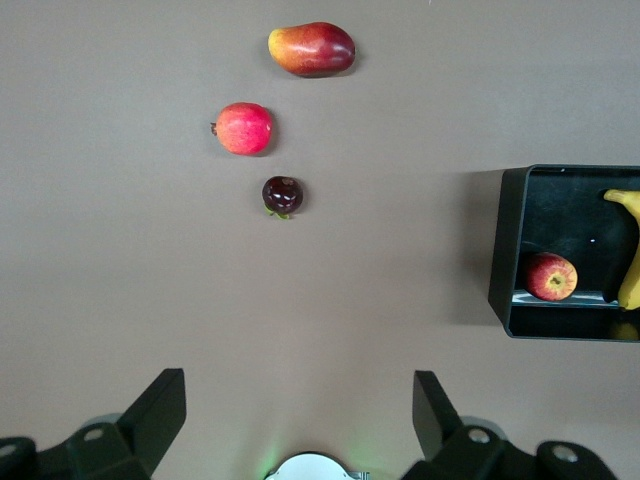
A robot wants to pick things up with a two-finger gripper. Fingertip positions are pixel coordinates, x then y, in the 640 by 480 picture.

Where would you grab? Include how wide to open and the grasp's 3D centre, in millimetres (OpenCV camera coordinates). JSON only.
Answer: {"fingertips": [[239, 159], [251, 97]], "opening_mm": 90, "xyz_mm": [-114, -168, 564]}

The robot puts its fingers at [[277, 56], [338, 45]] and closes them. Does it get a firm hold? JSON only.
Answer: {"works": false, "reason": "too_narrow"}

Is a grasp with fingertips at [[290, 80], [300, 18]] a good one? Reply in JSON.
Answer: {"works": true}

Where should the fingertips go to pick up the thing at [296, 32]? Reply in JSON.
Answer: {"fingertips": [[311, 18], [313, 82]]}

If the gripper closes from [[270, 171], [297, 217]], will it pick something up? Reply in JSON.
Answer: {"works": true}

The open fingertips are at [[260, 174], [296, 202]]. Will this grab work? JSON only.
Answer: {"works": false, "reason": "finger_hits_object"}

